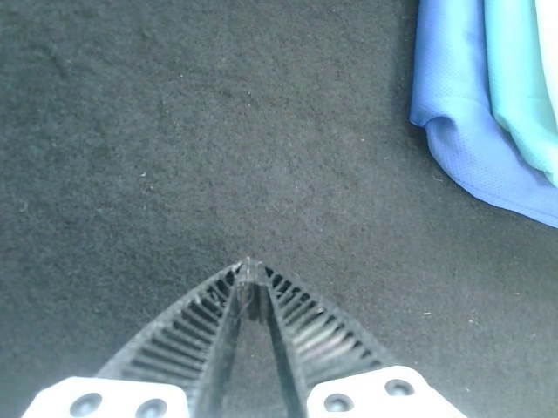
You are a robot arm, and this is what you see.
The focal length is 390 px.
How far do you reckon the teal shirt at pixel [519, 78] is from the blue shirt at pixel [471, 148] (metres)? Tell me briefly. About 0.04 m, straight-line.
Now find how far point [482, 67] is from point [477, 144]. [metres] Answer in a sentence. My estimate is 0.04 m.
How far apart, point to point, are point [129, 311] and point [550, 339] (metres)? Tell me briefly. Around 0.17 m, point to point.
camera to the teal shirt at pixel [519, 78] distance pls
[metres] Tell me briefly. Depth: 0.17 m.
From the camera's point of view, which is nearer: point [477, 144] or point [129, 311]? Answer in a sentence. Point [129, 311] is nearer.
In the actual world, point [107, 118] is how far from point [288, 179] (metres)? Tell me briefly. Close to 0.08 m.
